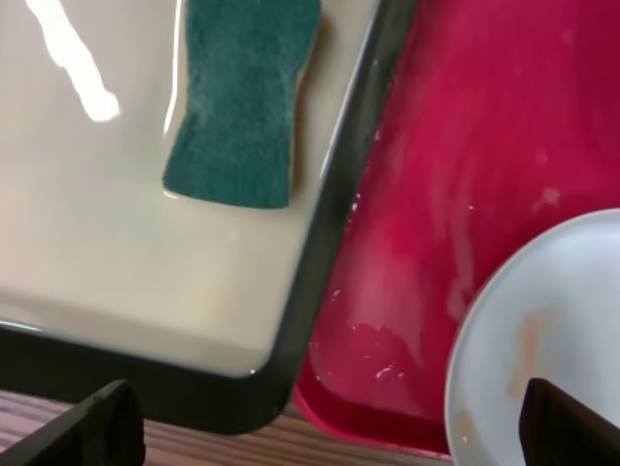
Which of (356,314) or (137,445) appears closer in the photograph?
(137,445)

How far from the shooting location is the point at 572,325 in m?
0.259

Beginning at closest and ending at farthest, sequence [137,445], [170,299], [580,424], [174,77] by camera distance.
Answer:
[580,424] → [137,445] → [174,77] → [170,299]

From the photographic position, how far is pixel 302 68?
8.04 inches

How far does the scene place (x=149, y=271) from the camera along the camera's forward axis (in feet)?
0.775

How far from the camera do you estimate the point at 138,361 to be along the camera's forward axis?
0.797 ft

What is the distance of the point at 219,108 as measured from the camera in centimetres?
19.9

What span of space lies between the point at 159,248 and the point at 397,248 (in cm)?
11.6

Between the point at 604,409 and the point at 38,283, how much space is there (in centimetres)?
30.8

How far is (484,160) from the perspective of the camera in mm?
240

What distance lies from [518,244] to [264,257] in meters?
0.132

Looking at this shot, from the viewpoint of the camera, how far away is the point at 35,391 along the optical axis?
0.207 m

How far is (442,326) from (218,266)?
12.1cm

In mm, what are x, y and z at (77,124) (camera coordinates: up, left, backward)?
(48, 103, -220)

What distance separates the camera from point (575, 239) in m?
0.251

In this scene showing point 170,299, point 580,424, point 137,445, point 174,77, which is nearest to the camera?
point 580,424

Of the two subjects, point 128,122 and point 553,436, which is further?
point 128,122

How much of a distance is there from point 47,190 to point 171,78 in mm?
75

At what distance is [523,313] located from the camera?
0.255m

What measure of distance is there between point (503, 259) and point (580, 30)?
11.8 cm

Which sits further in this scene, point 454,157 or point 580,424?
point 454,157

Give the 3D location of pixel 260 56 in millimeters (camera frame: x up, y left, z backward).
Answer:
(70, 20, -195)

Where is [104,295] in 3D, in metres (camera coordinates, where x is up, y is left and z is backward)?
(-0.030, 0.098, -0.237)
